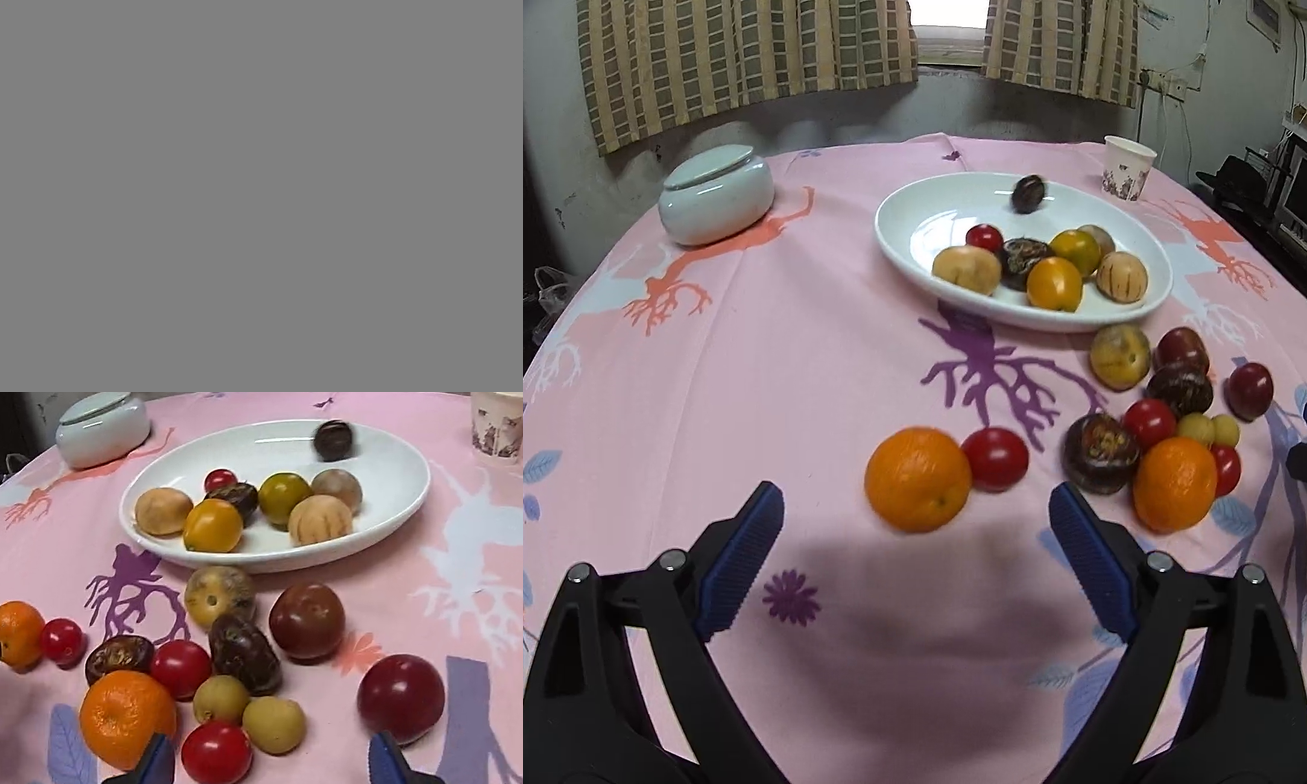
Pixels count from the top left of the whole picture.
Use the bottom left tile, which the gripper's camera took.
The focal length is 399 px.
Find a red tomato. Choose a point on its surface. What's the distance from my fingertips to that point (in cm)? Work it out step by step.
Where the fingertips would meet: at (277, 749), depth ≈ 12.9 cm
Red tomato: at (215, 754), depth ≈ 16.0 cm
Forward = object depth − fingertip depth = 16.0 − 12.9 = 3.1 cm
Right of the fingertips ≈ -2.5 cm
Down from the fingertips ≈ 1.2 cm
Distance = √(forward² + right² + down²) = √(3.1² + (-2.5)² + 1.2²) = 4.2 cm
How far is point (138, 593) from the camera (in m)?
0.265
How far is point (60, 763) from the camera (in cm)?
18.7
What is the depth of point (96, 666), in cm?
20.3
